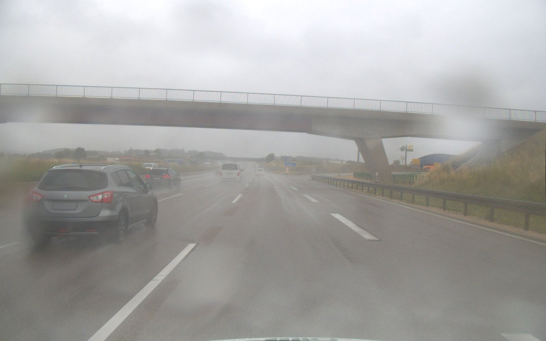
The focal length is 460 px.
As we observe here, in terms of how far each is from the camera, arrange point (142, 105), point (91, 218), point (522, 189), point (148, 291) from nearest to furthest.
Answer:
point (148, 291) → point (91, 218) → point (522, 189) → point (142, 105)

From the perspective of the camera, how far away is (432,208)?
19.3m

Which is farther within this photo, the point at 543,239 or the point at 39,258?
the point at 543,239

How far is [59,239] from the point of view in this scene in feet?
22.4

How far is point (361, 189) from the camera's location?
120 feet

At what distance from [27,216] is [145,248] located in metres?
2.20

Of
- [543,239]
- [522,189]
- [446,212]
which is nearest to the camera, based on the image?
[543,239]

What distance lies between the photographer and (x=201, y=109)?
42.1 metres

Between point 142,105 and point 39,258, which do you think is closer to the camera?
point 39,258

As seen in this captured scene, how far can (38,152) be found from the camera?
6809 mm

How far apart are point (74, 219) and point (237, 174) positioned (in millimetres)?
33903

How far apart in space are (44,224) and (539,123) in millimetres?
46378

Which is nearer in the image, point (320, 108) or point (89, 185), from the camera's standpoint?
point (89, 185)

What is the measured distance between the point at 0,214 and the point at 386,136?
40918mm

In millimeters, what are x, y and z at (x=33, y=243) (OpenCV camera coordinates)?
(-3506, 1045, 6610)

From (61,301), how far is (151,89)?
37.5m

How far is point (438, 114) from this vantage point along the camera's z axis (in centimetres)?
4295

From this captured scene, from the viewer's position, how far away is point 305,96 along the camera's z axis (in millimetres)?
42611

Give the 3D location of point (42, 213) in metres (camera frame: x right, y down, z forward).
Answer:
(-3.51, 0.65, 6.84)

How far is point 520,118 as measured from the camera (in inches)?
1710

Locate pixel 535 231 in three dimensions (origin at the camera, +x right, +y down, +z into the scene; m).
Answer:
(7.05, 1.66, 12.53)

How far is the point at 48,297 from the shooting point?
6.72 m

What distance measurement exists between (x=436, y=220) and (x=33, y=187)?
11.6 meters
